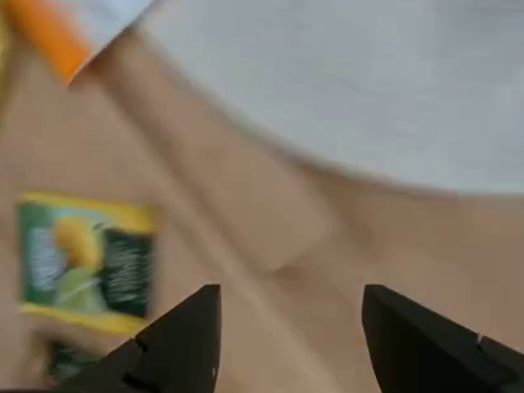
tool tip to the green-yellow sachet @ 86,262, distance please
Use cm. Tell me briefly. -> My estimate: 13.9 cm.
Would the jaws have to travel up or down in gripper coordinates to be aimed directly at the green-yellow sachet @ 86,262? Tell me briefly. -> The gripper should go down.
